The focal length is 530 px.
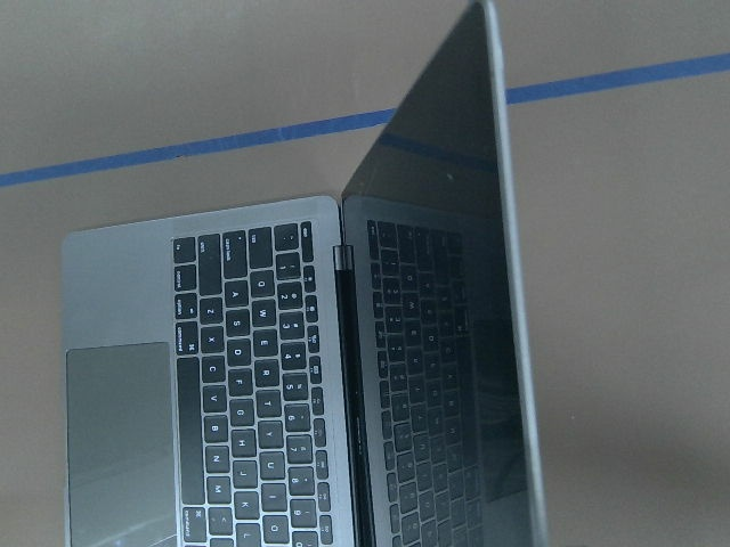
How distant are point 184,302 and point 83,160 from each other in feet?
0.48

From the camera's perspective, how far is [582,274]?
0.997ft

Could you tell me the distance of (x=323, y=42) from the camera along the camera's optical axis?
36.0cm

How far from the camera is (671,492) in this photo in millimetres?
282

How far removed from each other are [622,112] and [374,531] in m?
0.29

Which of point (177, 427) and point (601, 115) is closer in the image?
point (601, 115)

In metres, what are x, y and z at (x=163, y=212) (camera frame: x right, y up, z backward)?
(-0.144, 0.045, -0.378)

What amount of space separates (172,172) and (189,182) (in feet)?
0.05

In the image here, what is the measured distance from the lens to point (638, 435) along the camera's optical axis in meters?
0.29

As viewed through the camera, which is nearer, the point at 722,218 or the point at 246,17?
the point at 722,218

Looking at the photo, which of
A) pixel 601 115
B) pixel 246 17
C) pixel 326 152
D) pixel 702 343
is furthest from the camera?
pixel 246 17

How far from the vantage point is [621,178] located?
0.995 feet

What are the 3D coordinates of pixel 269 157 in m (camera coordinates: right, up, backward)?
(-0.065, 0.081, -0.363)

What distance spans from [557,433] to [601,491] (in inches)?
1.48

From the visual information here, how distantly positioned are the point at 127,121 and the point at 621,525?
16.50 inches

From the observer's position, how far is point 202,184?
1.226ft

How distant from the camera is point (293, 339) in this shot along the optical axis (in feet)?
1.10

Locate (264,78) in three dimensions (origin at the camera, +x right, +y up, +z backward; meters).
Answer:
(-0.070, 0.138, -0.370)

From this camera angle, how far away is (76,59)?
1.356 ft

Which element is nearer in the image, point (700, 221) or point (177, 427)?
point (700, 221)

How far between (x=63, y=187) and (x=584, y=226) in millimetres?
372

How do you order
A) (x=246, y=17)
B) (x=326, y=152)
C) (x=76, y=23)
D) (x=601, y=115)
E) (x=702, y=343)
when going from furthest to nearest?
1. (x=76, y=23)
2. (x=246, y=17)
3. (x=326, y=152)
4. (x=601, y=115)
5. (x=702, y=343)

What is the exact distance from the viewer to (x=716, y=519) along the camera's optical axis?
0.28 meters
